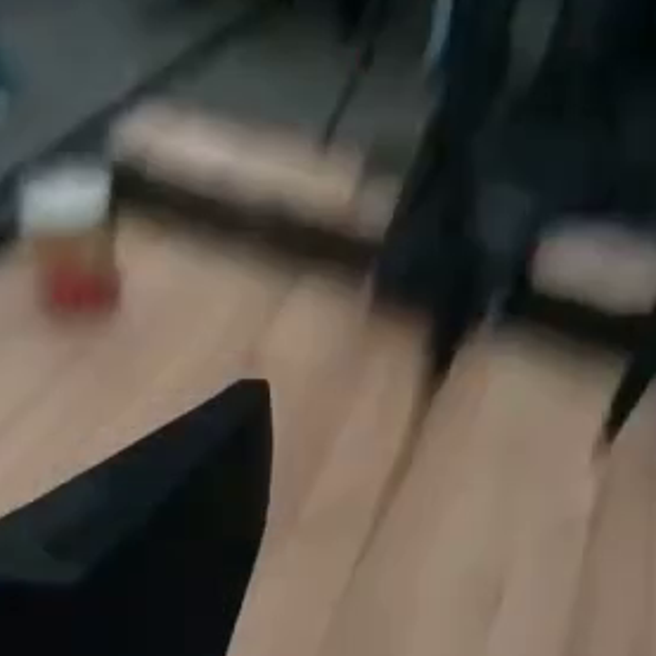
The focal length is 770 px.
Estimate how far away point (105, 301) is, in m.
0.62
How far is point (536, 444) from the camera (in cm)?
58.2
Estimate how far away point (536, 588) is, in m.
0.49
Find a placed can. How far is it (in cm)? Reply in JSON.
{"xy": [67, 193], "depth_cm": 58.1}
